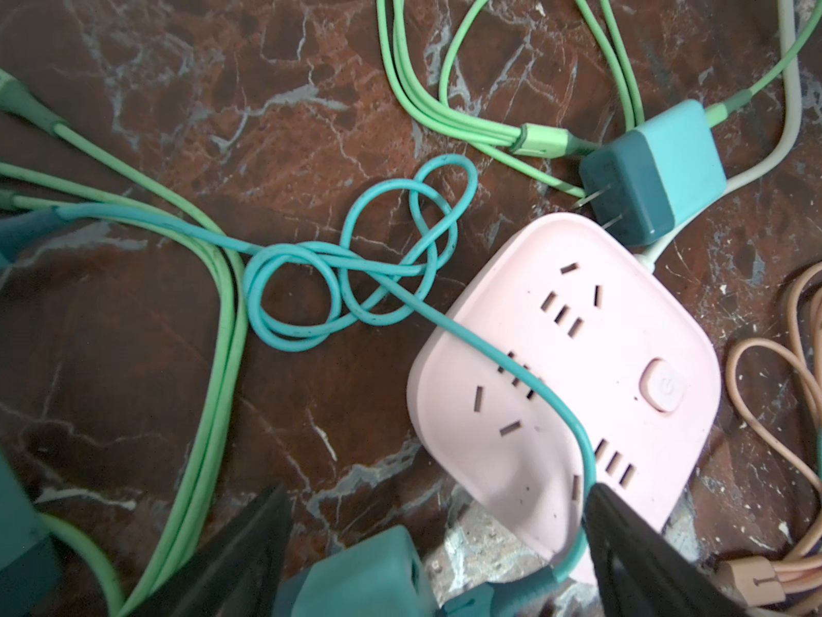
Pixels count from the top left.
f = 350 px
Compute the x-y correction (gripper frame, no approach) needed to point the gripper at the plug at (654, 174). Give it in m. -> 0.086 m right, then 0.070 m up
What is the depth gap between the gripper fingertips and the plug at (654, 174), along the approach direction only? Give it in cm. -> ~7.9 cm
